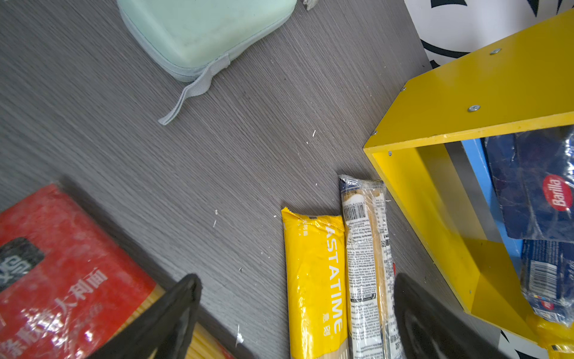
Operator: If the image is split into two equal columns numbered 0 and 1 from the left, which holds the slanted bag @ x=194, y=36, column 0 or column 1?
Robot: column 0
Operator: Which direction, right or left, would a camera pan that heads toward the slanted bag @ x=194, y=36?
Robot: left
